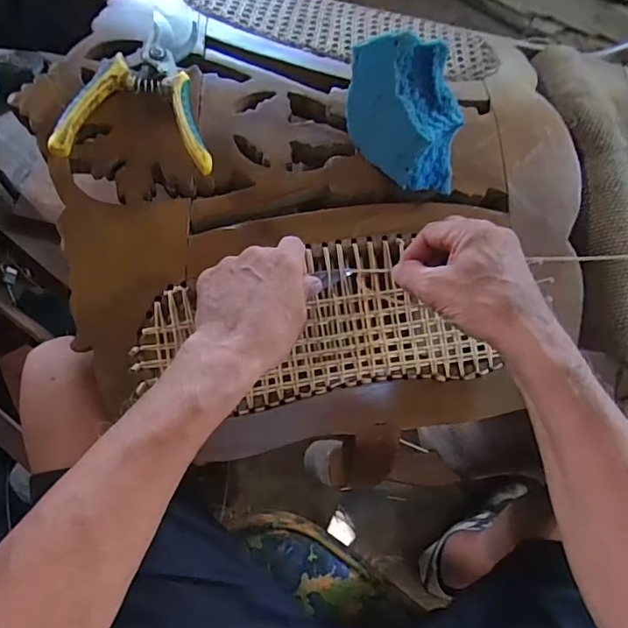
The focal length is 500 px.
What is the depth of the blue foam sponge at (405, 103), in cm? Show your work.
Opposite edges: (407, 31), (407, 191)
Actual size across the view ≈ 14.4 cm
Size in the image = 191 − 31 = 160 px
Depth = focal length × actual size / size in the image = 500 × 14.4 / 160 = 45.0 cm
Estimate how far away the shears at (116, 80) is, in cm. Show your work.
Opposite edges: (48, 151), (208, 151)
Actual size across the view ≈ 14.8 cm
Size in the image = 208 − 48 = 160 px
Depth = focal length × actual size / size in the image = 500 × 14.8 / 160 = 46.2 cm
